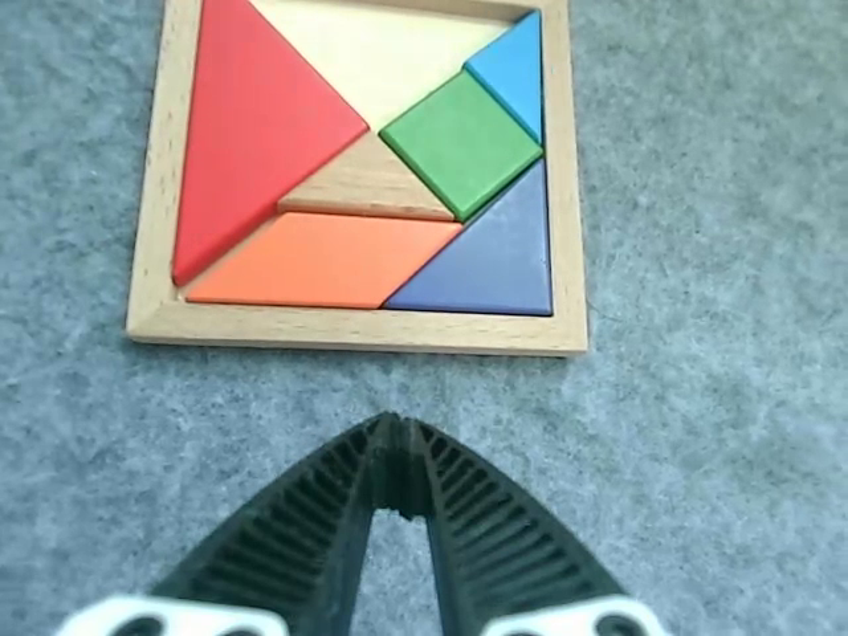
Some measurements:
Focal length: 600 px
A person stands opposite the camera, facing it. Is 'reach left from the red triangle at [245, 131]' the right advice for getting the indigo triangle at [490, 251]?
yes
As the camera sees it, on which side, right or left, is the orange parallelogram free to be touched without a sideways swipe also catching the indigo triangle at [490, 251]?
left
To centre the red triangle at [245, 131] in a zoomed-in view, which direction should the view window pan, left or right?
left
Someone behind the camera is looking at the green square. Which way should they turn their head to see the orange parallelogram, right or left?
left
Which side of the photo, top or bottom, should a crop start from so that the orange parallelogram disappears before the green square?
bottom
